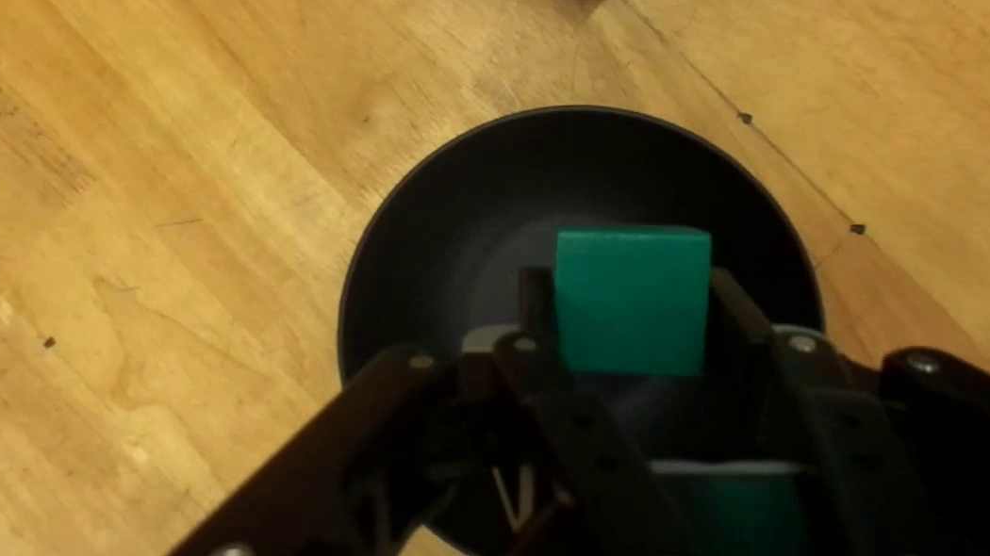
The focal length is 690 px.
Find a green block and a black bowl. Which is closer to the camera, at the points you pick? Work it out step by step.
Green block: at (634, 270), depth ≈ 15.2 cm
Black bowl: at (562, 167), depth ≈ 28.2 cm
Comparison: 15.2 < 28.2
Closer to the camera: green block
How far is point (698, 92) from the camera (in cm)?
30.5
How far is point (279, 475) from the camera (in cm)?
9.1
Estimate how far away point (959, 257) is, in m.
0.296
